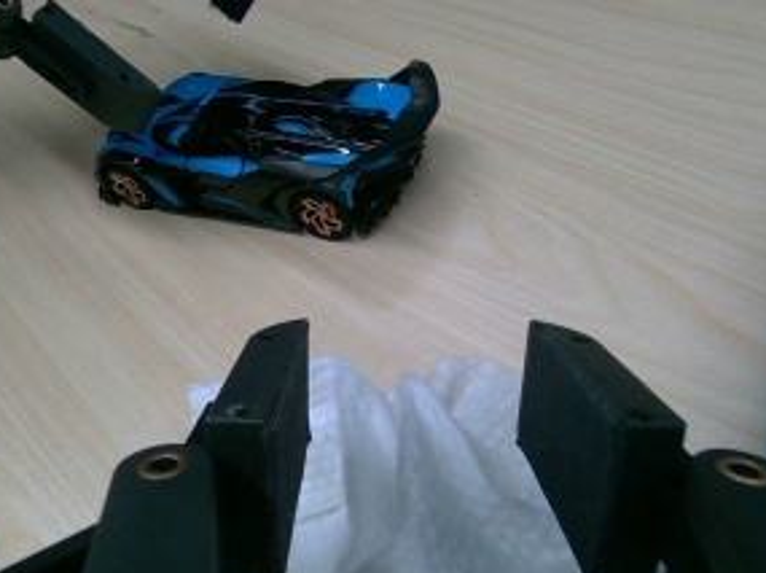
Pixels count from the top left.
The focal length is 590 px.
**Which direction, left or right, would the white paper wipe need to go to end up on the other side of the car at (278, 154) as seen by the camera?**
Left

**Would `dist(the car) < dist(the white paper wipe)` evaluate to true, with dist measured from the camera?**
No

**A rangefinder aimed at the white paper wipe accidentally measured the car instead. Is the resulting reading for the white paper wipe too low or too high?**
Too high

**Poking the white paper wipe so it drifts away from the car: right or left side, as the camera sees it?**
Left

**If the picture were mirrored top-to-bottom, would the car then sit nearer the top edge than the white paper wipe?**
No

